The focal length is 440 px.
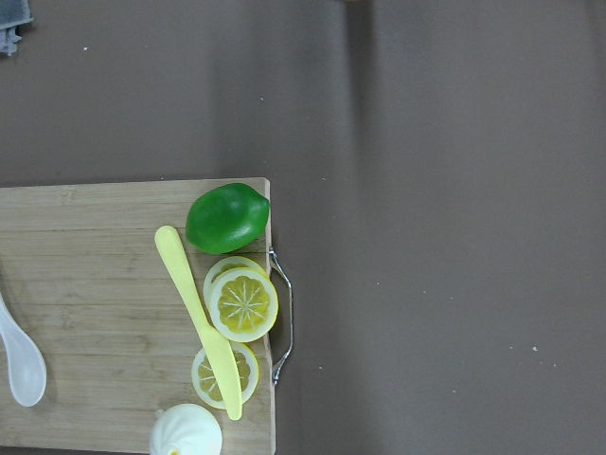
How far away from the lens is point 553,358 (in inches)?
13.98

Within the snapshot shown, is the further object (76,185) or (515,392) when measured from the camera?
(76,185)

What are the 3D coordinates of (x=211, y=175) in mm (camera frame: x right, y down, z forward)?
(-84, -46, 398)

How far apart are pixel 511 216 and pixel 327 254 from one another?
157mm

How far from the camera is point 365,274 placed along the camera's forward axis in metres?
0.377

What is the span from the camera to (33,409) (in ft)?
1.309

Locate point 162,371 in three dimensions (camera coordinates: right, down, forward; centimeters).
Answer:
(-12.4, 12.7, 38.2)

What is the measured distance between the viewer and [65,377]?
395mm

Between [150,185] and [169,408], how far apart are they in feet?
0.641

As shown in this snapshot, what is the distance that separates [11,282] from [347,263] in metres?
0.309

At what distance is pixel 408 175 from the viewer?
375 mm

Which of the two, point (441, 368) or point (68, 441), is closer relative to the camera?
point (441, 368)

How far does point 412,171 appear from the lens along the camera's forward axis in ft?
1.230

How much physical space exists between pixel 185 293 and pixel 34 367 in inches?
6.12

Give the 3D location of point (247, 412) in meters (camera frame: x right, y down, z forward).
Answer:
(-0.048, 0.158, 0.370)

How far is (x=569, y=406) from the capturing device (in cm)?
35.2

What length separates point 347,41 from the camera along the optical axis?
386 millimetres

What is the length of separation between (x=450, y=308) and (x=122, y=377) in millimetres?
291

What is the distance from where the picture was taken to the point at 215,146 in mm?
398

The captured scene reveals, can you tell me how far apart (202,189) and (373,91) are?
0.172 meters
